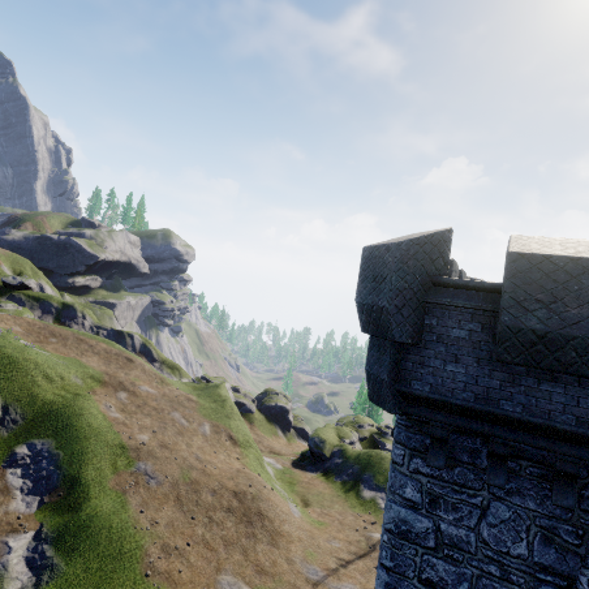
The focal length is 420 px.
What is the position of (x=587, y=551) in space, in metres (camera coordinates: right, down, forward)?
(4.62, 4.01, 6.81)

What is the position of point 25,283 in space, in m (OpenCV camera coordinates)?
(-35.10, -1.75, 56.16)

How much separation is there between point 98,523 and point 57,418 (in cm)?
1045

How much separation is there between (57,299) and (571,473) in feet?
202

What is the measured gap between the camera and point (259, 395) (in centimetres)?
6566

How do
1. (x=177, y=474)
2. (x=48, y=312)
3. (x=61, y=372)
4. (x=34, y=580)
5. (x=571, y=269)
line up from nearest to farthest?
(x=571, y=269)
(x=34, y=580)
(x=177, y=474)
(x=61, y=372)
(x=48, y=312)

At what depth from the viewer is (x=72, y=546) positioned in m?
24.3

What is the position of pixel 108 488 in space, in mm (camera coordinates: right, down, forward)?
(-11687, 12080, 28251)

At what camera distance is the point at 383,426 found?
55.3 m

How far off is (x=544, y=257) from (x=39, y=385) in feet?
126

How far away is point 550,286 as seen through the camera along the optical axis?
635cm

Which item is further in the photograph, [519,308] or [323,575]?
[323,575]

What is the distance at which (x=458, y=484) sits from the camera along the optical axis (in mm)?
7766

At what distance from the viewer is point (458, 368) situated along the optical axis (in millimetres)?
7409

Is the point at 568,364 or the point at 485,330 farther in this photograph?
the point at 485,330

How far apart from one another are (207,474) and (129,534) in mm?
7133

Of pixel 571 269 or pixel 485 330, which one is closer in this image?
pixel 571 269

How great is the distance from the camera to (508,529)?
736 cm

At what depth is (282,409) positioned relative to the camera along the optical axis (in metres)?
64.6

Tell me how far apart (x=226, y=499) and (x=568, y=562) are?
26241 mm

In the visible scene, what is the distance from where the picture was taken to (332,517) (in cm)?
3441

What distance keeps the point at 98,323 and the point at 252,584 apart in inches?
1678

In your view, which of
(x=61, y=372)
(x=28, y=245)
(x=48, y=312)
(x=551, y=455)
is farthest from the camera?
(x=28, y=245)
